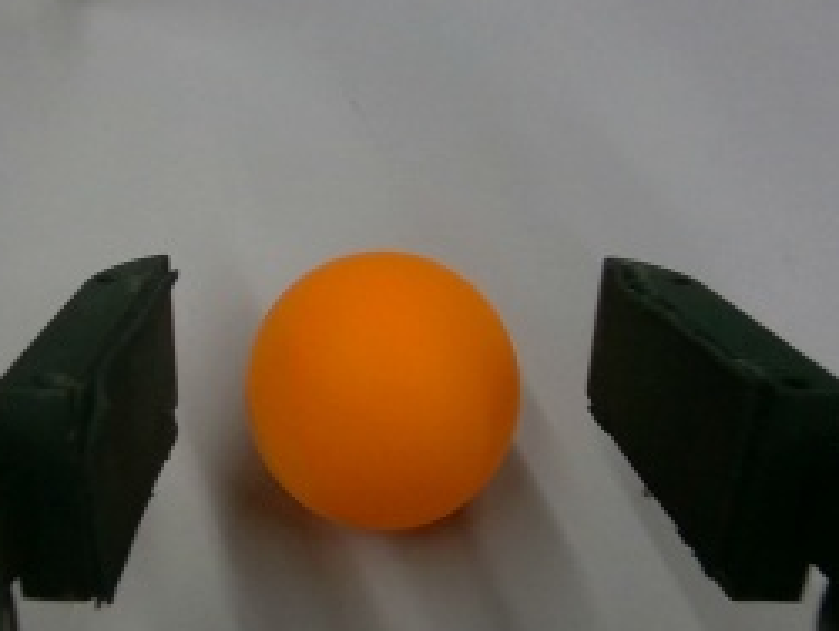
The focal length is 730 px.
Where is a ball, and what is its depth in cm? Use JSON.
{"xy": [384, 387], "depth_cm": 9.2}
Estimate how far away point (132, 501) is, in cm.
7.9
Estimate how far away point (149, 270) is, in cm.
9.3
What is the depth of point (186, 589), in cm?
11.1
